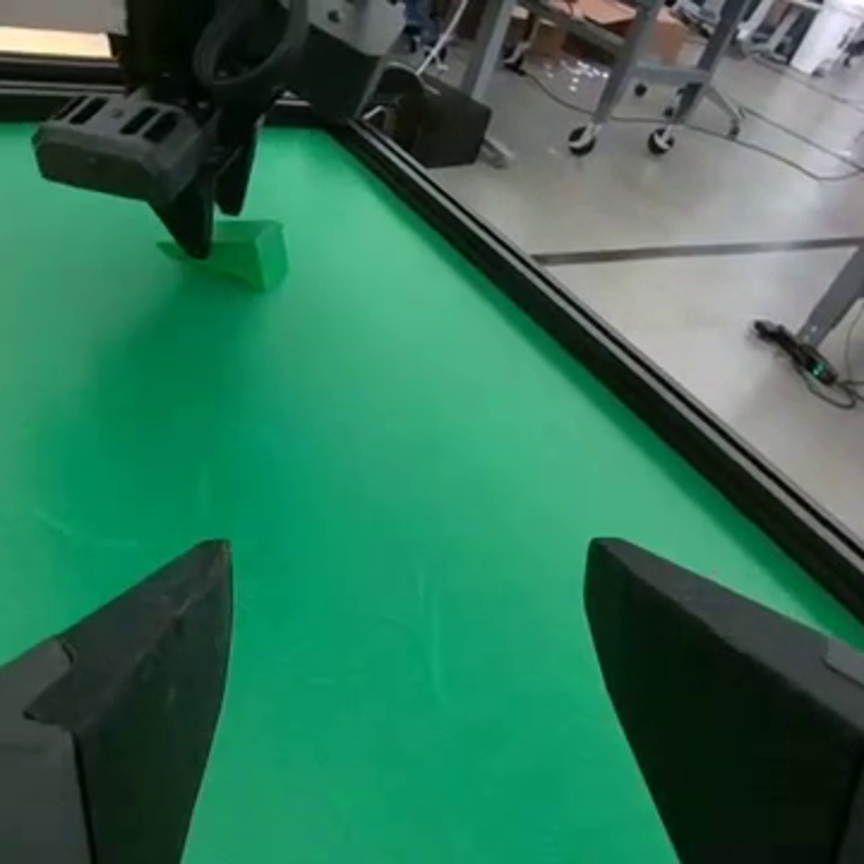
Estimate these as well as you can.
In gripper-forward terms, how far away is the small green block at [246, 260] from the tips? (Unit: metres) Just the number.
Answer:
0.286
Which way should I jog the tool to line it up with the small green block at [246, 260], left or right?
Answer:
left
